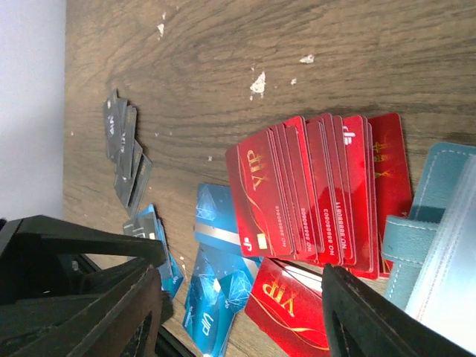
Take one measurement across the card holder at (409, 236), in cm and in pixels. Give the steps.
Actual size ≈ 7.3 cm
Opposite edges: (389, 278), (450, 144)
Size in the image = √((450 − 389)² + (278 − 144)²) = 147 px
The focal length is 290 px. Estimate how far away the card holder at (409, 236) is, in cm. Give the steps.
Distance = focal length × actual size / size in the image = 290 × 7.3 / 147 = 14.4 cm
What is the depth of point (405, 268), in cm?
14.1
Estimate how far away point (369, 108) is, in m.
0.163
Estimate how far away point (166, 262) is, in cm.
31.0
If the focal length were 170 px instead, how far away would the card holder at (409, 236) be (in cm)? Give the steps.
Distance = focal length × actual size / size in the image = 170 × 7.3 / 147 = 8.4 cm
